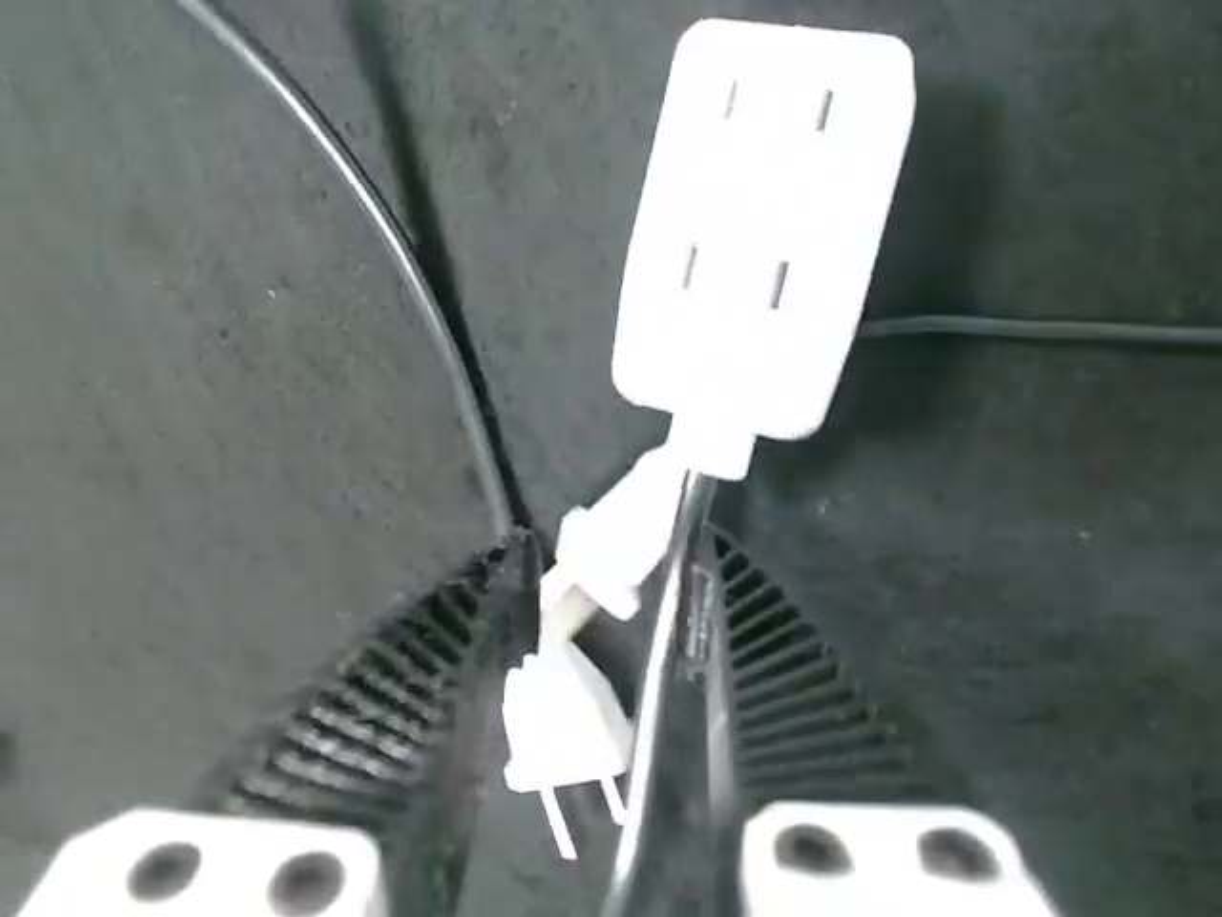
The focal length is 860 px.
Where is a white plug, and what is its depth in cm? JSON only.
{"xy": [566, 725], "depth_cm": 14.7}
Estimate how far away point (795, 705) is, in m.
0.095
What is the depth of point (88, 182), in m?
0.174
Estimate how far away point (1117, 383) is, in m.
0.118
